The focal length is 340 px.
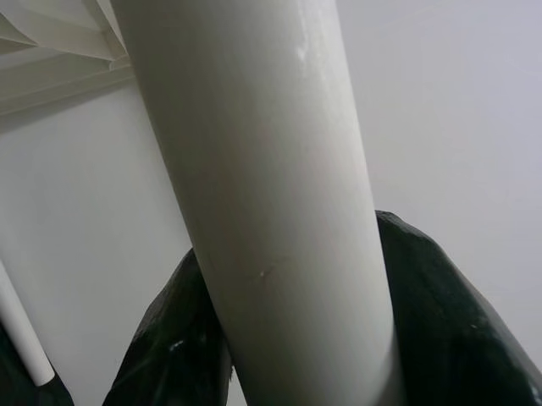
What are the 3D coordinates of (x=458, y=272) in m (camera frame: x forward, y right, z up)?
(0.064, 0.035, -0.014)

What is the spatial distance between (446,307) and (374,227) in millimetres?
18

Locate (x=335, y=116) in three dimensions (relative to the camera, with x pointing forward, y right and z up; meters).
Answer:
(0.057, 0.011, 0.014)

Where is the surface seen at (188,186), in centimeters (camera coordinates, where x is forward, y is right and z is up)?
(6.0, -1.5, 0.2)

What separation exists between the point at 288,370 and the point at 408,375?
23mm

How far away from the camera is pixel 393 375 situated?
6.2 cm

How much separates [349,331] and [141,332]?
0.037m

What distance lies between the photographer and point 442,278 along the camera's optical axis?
61 millimetres

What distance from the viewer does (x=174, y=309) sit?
0.063 m

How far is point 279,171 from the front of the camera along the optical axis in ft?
0.177

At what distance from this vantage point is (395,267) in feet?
0.214

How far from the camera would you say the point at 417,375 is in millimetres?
61

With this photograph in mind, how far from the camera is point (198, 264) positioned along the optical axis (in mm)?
66

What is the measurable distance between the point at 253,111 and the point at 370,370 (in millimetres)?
49

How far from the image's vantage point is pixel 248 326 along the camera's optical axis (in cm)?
6.1

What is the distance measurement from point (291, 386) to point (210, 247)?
29 mm

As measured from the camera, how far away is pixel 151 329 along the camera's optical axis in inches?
2.42

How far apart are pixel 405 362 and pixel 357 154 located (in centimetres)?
4.0
